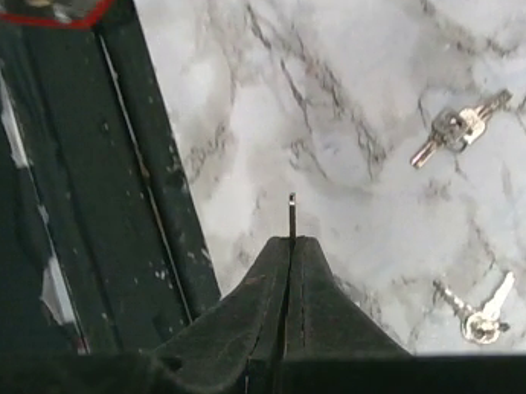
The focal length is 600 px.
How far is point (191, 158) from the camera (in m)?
0.36
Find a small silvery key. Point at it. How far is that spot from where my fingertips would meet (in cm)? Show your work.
Where the fingertips would meet: pixel (295, 249), depth ≈ 14.9 cm
Small silvery key: pixel (456, 129), depth ≈ 35.8 cm
Forward = object depth - fingertip depth = 35.8 - 14.9 = 20.9 cm
Right of the fingertips ≈ 8.8 cm
Down from the fingertips ≈ -4.4 cm
Total distance = sqrt(forward^2 + right^2 + down^2) = sqrt(20.9^2 + 8.8^2 + (-4.4)^2) = 23.1 cm
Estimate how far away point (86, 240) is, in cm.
35.8
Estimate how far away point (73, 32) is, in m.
0.37
